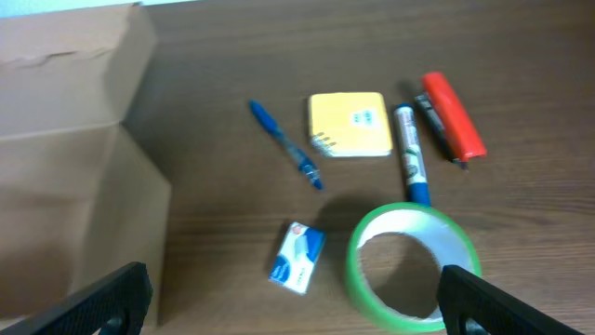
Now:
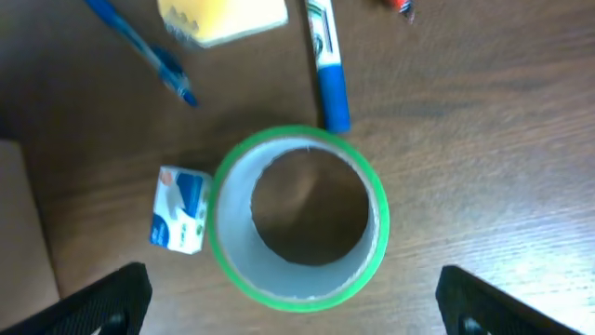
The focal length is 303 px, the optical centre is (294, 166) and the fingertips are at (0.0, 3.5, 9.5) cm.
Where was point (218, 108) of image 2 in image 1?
[335, 194]
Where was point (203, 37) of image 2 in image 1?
[335, 151]
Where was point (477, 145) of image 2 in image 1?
[516, 252]
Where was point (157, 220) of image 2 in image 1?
[280, 261]
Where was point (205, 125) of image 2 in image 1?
[324, 203]
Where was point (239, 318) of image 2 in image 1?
out of view
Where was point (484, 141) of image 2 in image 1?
[521, 251]
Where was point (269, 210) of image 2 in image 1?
[366, 272]
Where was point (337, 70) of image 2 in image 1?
[424, 186]
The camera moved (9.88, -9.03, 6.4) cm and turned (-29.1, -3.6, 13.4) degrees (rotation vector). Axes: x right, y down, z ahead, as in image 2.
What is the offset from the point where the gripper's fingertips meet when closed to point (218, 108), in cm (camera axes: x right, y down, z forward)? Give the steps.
Same point in image 1: (335, 194)
Lens distortion: small
Corrected for the turn = (335, 194) rotated by (29.1, 3.6, -13.4) degrees = (346, 19)
Parallax in x = 346 - 218 = 128 px
Pixels from centre = 346 - 294 = 52 px
Depth = (focal length * move right - pixels from centre * move ahead) / parallax = (303 * 9.88 - 52 * 6.4) / 128 = (2993.64 - 332.8) / 128 = 2660.84 / 128 = 20.8 cm
Right of the camera = (x - centre x) * depth / focal length = (218 - 294) * 20.8 / 303 = -5.2 cm
Down from the camera = (y - centre y) * depth / focal length = (108 - 166) * 20.8 / 303 = -4.0 cm
Offset = (right, down, depth) - fingertips = (-5.2, -4.0, 20.8) - (0.0, 3.5, 9.5) = (-5.2, -7.5, 11.3) cm
Is that point where the fingertips would close? no
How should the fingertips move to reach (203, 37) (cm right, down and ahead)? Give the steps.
Same point in image 1: (335, 151)
Lens distortion: small
Corrected for the turn = (335, 151) rotated by (29.1, 3.6, -13.4) degrees = (338, -37)
Parallax in x = 338 - 203 = 135 px
Pixels from centre = 338 - 294 = 44 px
Depth = (focal length * move right - pixels from centre * move ahead) / parallax = (303 * 9.88 - 44 * 6.4) / 135 = (2993.64 - 281.6) / 135 = 2712.04 / 135 = 20.1 cm
Right of the camera = (x - centre x) * depth / focal length = (203 - 294) * 20.1 / 303 = -6.0 cm
Down from the camera = (y - centre y) * depth / focal length = (37 - 166) * 20.1 / 303 = -8.6 cm
Offset = (right, down, depth) - fingertips = (-6.0, -8.6, 20.1) - (0.0, 3.5, 9.5) = (-6.0, -12.1, 10.6) cm
Is that point where the fingertips would close? no
